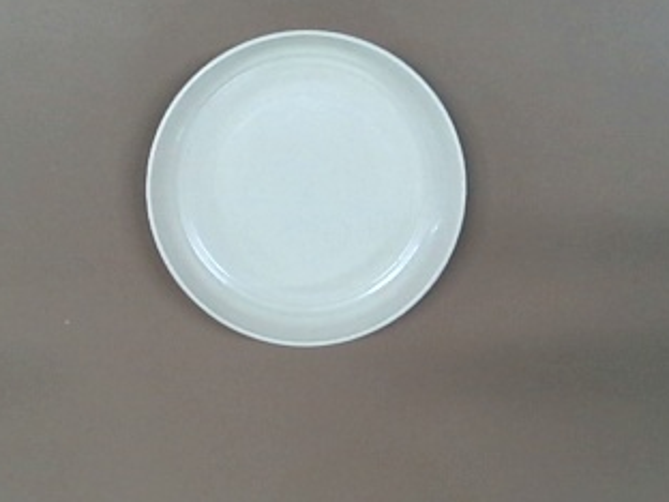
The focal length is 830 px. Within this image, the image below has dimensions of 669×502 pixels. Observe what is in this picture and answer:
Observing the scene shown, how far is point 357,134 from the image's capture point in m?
0.53

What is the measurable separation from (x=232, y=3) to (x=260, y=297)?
187 millimetres

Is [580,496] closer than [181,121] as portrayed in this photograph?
No

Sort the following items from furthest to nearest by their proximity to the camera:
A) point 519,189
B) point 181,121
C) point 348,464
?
point 348,464 > point 519,189 > point 181,121

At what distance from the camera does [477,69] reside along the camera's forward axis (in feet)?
1.73

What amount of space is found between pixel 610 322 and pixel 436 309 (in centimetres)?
11.8

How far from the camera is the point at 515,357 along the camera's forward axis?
1.872 ft

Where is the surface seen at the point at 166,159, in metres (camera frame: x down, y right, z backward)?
(-0.057, -0.105, -0.516)

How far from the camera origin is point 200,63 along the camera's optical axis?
0.52 metres

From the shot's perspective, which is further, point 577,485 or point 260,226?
point 577,485

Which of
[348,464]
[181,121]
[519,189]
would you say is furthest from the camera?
[348,464]

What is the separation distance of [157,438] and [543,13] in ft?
1.25

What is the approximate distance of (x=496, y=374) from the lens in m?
0.57

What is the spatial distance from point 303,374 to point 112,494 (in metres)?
0.17

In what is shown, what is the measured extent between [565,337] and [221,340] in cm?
23.2

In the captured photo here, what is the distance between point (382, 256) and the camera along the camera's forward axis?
21.52 inches

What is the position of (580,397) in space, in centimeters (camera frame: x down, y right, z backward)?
(10.1, 16.9, -57.9)

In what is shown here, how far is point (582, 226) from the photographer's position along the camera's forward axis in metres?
0.55

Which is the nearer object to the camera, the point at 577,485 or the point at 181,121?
the point at 181,121

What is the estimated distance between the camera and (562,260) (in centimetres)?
55.7

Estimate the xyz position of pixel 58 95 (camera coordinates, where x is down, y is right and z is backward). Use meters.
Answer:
(-0.099, -0.175, -0.519)

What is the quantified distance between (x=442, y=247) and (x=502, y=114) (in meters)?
0.09

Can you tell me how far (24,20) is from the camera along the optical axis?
50.8cm
